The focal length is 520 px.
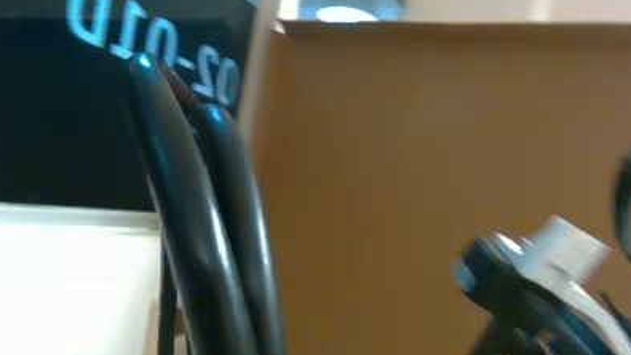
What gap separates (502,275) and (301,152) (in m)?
0.777

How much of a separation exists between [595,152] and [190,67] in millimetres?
644

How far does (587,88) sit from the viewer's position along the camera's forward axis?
788mm

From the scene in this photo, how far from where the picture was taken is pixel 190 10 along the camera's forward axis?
87.9 cm

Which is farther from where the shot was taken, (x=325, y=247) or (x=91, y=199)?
(x=325, y=247)

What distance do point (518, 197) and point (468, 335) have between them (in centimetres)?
23.1

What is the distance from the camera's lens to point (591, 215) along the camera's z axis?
0.783 m

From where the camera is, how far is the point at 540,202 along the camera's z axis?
0.812m

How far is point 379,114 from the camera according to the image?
3.062ft

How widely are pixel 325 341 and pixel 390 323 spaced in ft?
0.427

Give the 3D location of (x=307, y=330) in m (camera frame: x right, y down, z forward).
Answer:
(-0.017, 0.288, 0.961)

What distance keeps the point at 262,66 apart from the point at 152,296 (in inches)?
19.85

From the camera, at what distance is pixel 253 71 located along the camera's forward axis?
1.061 m

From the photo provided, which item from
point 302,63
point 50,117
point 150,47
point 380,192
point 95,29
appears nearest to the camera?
point 50,117

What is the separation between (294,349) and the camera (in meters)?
0.969

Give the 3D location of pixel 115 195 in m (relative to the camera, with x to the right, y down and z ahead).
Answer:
(-0.305, 0.028, 0.767)

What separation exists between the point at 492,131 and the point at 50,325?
70.2cm

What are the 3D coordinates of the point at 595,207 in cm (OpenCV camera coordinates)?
(40.1, 4.4, 78.1)

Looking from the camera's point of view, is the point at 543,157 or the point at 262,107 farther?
the point at 262,107

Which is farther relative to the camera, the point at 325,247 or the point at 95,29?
the point at 325,247

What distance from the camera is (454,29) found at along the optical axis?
886mm

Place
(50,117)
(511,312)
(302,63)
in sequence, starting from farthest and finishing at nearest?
(302,63)
(50,117)
(511,312)

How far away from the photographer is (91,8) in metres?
0.683
